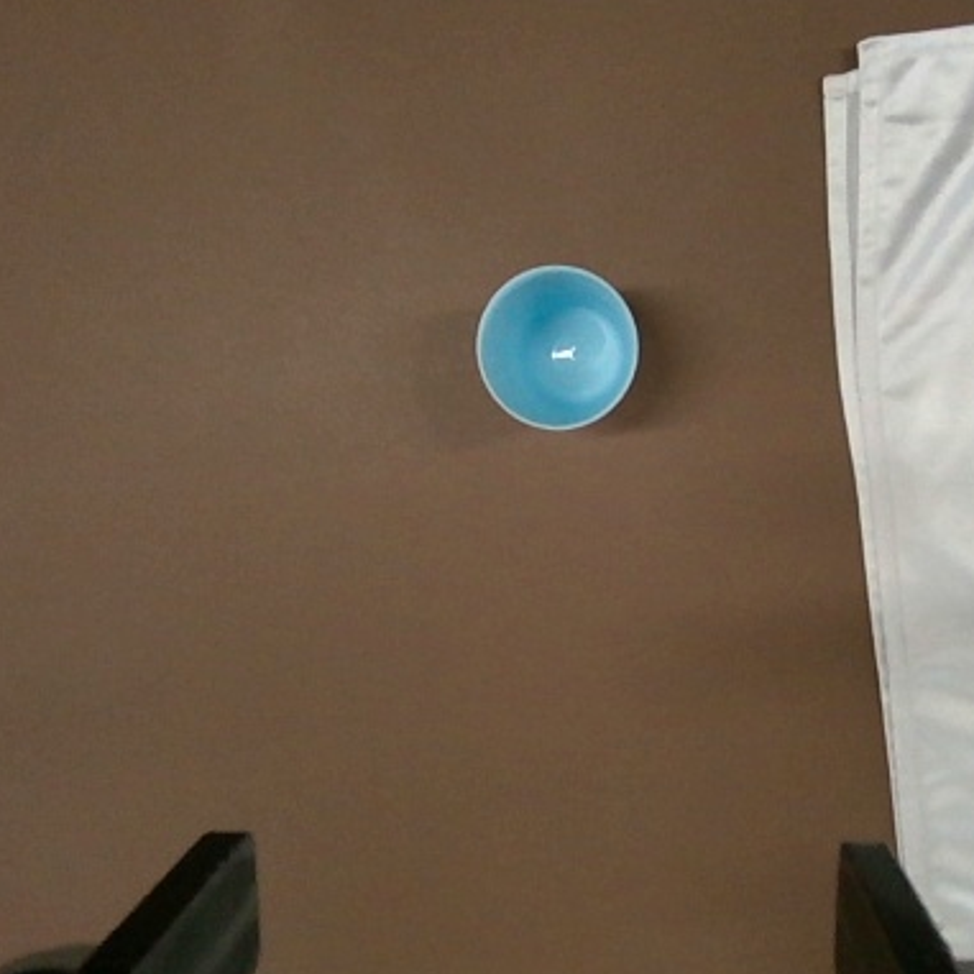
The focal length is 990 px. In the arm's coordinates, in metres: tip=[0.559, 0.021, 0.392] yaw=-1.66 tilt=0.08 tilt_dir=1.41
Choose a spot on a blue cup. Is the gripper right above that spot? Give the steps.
Blue cup: at (558, 351)
Spot straight below the gripper: (647, 566)
Error right in the picture ≈ -0.047 m
Error up in the picture ≈ 0.121 m
Picture right, in the arm's axes = (cos(yaw), sin(yaw)) = (cos(-1.66), sin(-1.66)) = (-0.089, -0.996)
Picture up, in the arm's axes = (-sin(yaw), cos(yaw)) = (0.996, -0.089)
Move = error right * picture right + error up * picture up = -0.047 * (-0.089, -0.996) + 0.121 * (0.996, -0.089) = (0.125, 0.036) m
New position = tip + move = (0.559, 0.021) + (0.125, 0.036) = (0.684, 0.057) m
Length of the move = sqrt(0.125^2 + 0.036^2) = 0.130 m
Lined up (within 0.02 m)? 0.130 >= 0.02, so no
